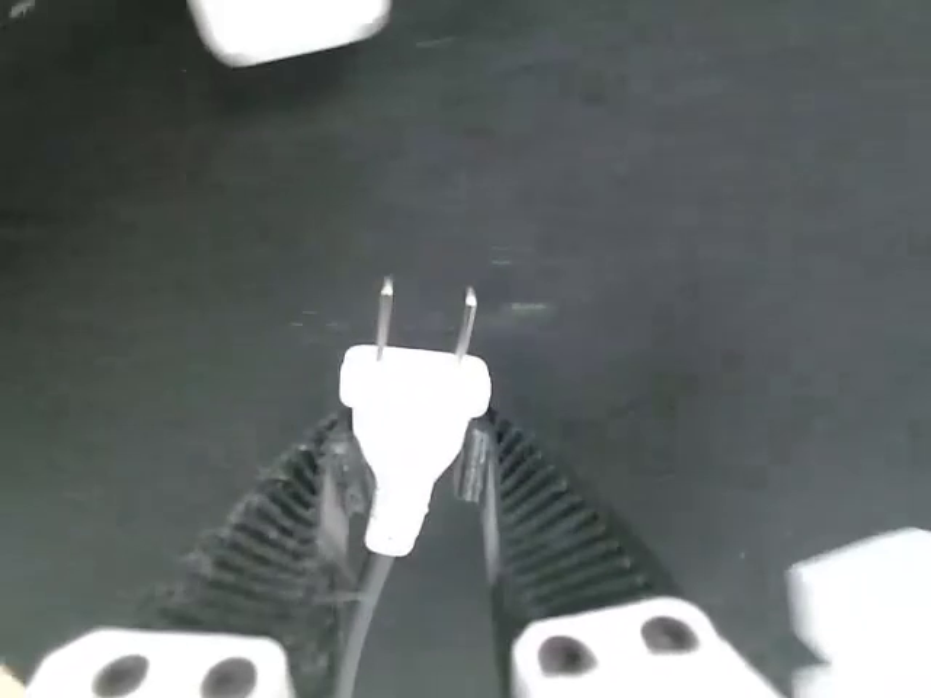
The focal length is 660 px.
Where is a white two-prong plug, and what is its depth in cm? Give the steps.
Location: (415, 399)
Endpoints: (354, 424), (489, 401)
Size in the image = sqrt((489 - 354)^2 + (424 - 401)^2) = 137 px
Actual size: about 2.5 cm
Distance = focal length * actual size / size in the image = 660 * 2.5 / 137 = 12.0 cm
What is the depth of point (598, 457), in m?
0.179
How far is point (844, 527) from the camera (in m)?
0.205
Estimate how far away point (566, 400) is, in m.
0.172
